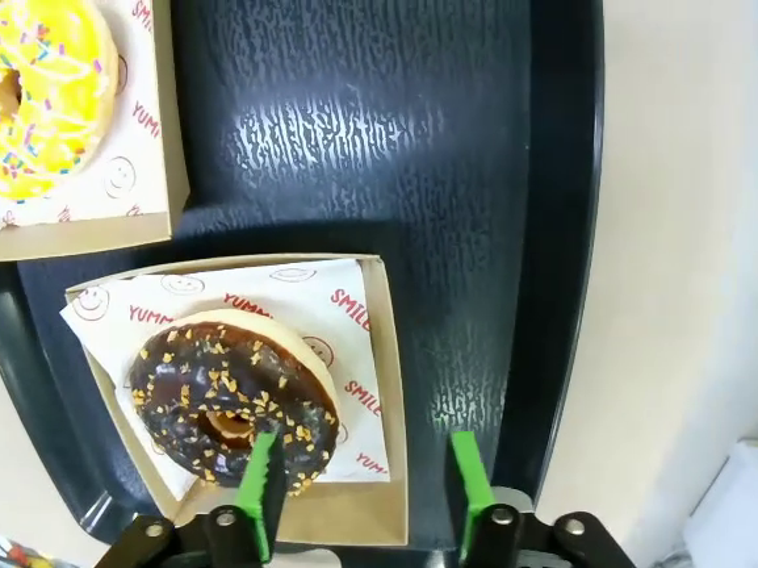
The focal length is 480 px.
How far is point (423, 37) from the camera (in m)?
0.146
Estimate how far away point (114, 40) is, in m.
0.142
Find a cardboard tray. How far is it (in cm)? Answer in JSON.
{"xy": [380, 395], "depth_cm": 18.8}
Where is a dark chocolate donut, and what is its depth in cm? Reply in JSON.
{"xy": [233, 395], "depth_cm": 16.1}
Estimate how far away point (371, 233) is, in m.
0.182
